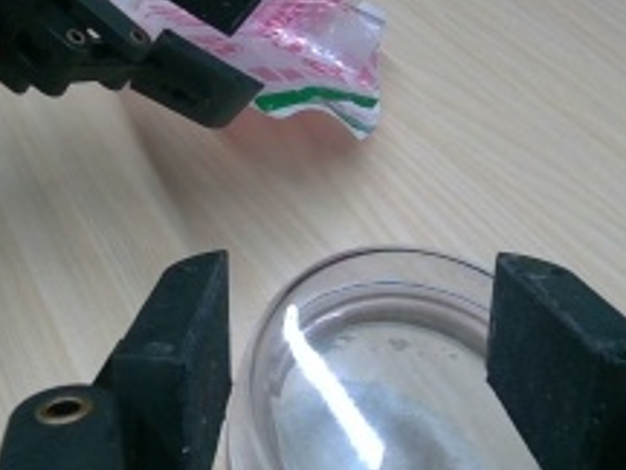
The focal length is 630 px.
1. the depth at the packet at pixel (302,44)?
It's 32 cm away.
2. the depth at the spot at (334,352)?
It's 15 cm away.
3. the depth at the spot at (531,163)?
It's 35 cm away.
